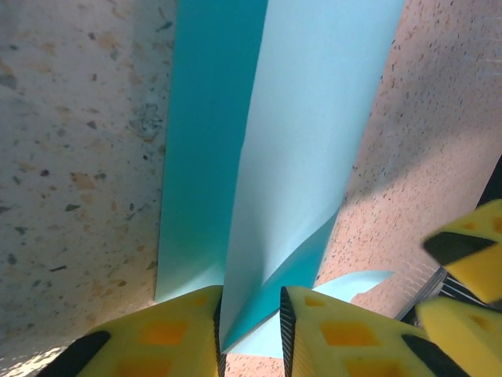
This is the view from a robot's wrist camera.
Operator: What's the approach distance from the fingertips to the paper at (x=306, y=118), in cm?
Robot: Approximately 4.0 cm.
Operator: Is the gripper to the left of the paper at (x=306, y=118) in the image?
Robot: Yep.
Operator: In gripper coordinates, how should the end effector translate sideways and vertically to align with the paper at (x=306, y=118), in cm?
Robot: 1.8 cm to the right / 4.6 cm up.
